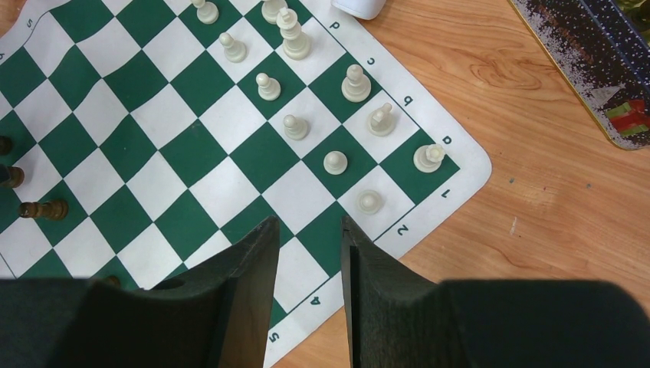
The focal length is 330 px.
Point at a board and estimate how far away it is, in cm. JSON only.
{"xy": [139, 122], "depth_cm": 24.5}
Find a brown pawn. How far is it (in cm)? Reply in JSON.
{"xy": [50, 210], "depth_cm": 23.6}
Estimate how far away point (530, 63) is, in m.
0.217
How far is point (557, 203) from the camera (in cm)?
20.7
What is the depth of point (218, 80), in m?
0.241
